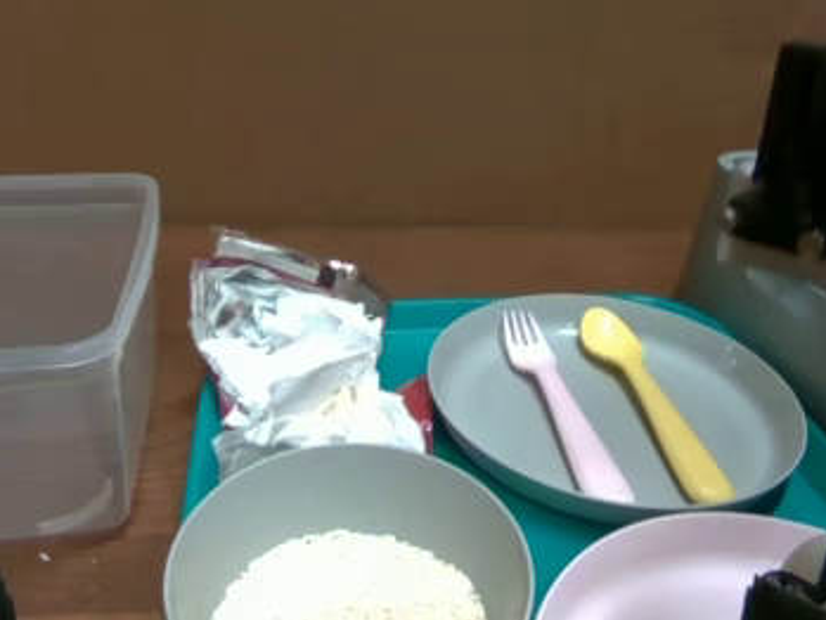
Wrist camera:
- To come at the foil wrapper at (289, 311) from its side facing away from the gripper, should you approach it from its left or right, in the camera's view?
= left
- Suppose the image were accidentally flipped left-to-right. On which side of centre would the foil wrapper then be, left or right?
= right
